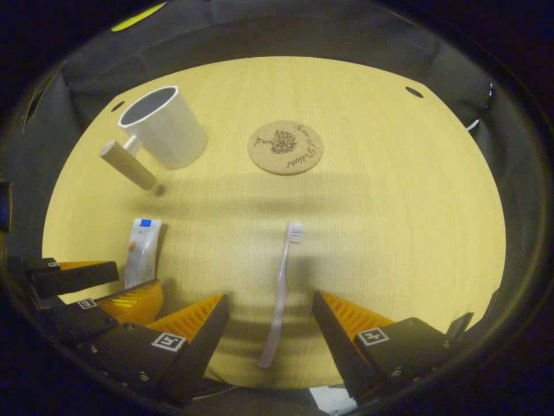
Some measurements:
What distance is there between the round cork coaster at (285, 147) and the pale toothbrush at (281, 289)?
Approximately 169 millimetres.

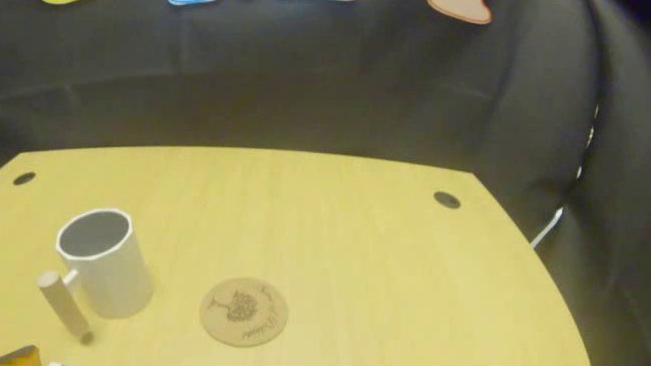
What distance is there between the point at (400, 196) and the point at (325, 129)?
Approximately 210 millimetres.

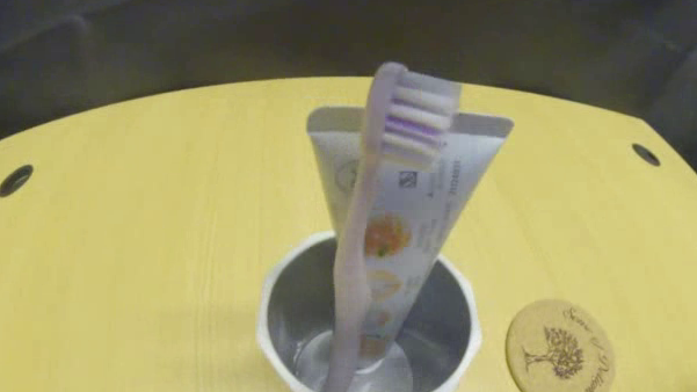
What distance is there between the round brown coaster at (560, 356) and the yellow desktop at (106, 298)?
Approximately 333 millimetres.

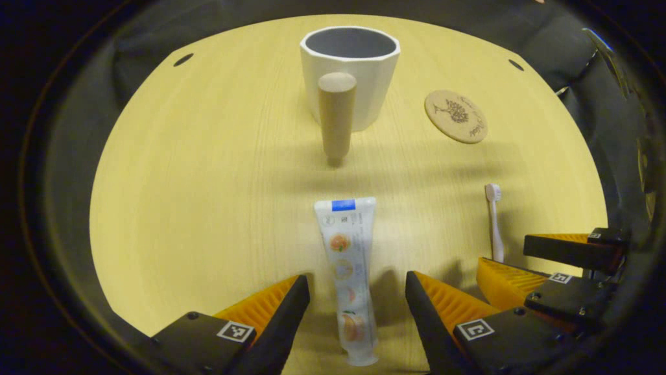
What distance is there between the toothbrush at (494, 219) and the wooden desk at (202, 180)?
Approximately 317 millimetres.

